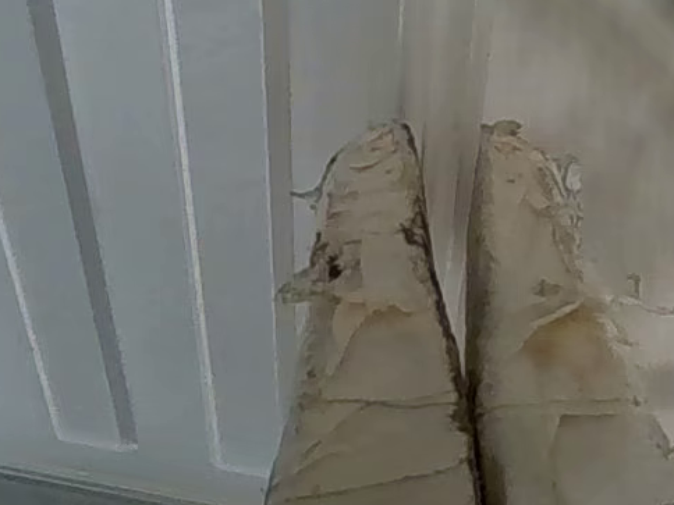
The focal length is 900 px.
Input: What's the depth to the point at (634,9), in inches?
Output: 16.6 in
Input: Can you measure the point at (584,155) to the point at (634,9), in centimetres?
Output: 7.8 cm
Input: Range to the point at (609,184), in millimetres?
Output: 470 mm
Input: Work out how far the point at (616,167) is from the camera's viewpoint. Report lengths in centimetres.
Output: 46.5 cm
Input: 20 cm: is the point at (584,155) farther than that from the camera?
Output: yes
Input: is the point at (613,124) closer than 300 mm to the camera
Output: no
